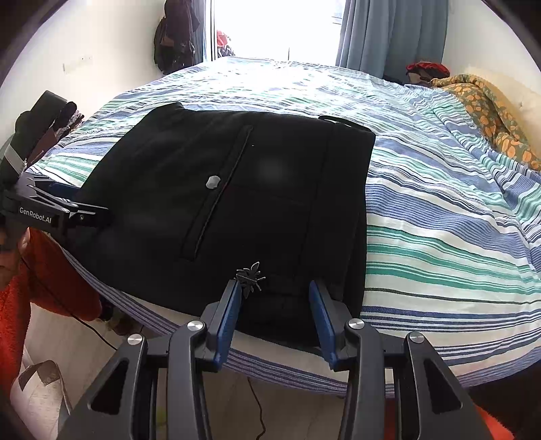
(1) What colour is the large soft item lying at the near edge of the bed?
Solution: It is black.
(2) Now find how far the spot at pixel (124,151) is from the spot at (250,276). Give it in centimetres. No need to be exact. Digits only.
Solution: 24
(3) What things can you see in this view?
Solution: A bed with striped bedding, a black fabric item, a grey curtain, a window, a patterned cloth, gripper fingers and a cable.
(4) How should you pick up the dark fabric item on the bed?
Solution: Pinch a fold firmly and lift slowly.
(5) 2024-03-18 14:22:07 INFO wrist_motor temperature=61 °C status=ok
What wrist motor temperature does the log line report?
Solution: The log line reports a wrist motor temperature of 61 °C.
